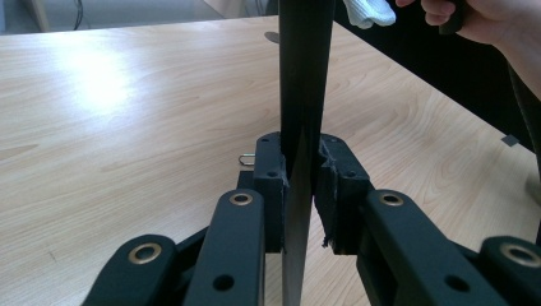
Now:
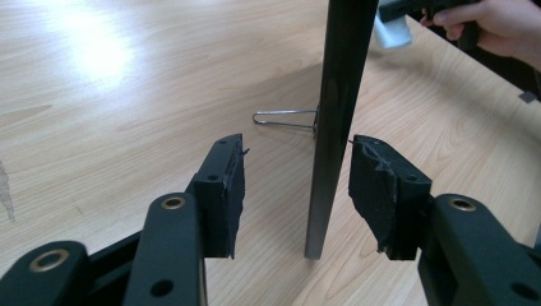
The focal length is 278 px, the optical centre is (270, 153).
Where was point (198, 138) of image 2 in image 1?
[183, 179]
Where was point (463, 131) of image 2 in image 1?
[449, 174]
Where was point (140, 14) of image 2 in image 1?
[136, 56]
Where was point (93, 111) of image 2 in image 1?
[79, 151]
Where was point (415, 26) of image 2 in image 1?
[400, 70]
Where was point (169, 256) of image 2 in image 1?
on the gripper
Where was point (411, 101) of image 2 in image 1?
[397, 143]
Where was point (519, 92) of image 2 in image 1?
[502, 135]
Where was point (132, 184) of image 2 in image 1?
[110, 227]
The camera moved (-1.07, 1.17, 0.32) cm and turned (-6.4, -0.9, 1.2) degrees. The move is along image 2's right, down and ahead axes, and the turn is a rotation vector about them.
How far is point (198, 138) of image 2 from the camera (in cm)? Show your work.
Match in image 1: (183, 179)
Lens distortion: small
Corrected for the turn = (183, 179) rotated by (6.4, 0.9, -1.2) degrees = (188, 150)
Disparity in y = 150 − 138 = 12 px
Pixels from centre = 150 − 153 = -3 px
Depth = (focal length × move down − pixels from centre × move ahead) / disparity = (278 × 1.17 − (-3) × 0.32) / 12 = (325.26 − (-0.96)) / 12 = 326.22 / 12 = 27.2 cm
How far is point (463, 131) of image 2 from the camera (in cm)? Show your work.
Match in image 1: (449, 174)
Lens distortion: small
Corrected for the turn = (449, 174) rotated by (6.4, 0.9, -1.2) degrees = (455, 139)
Disparity in x = 455 − 463 = -8 px, too small to triangulate
Estimated depth ≈ 39.4 cm
